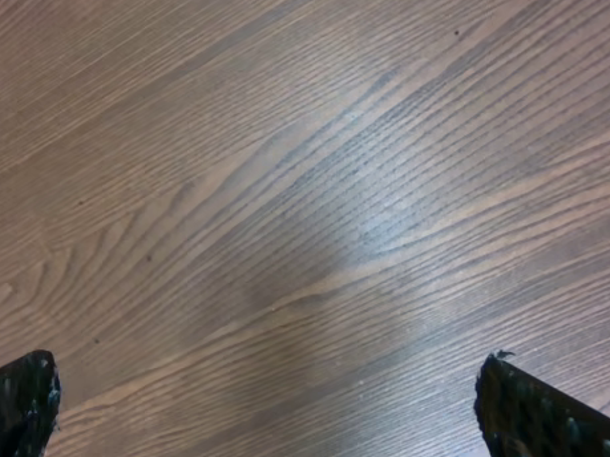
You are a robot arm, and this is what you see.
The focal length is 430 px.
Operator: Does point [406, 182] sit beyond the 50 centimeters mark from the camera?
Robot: No.
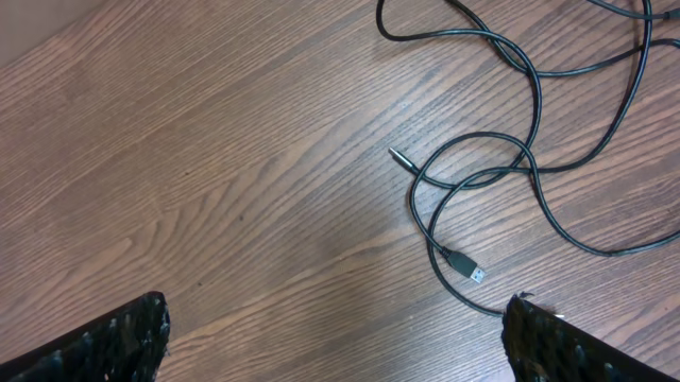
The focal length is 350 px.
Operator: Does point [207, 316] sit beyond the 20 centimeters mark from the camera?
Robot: Yes.
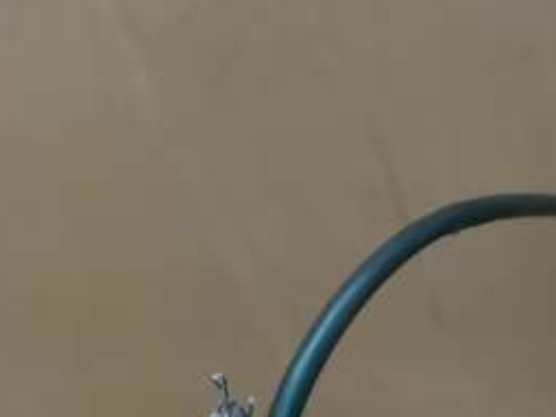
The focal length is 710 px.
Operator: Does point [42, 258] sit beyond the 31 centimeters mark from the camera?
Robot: Yes.
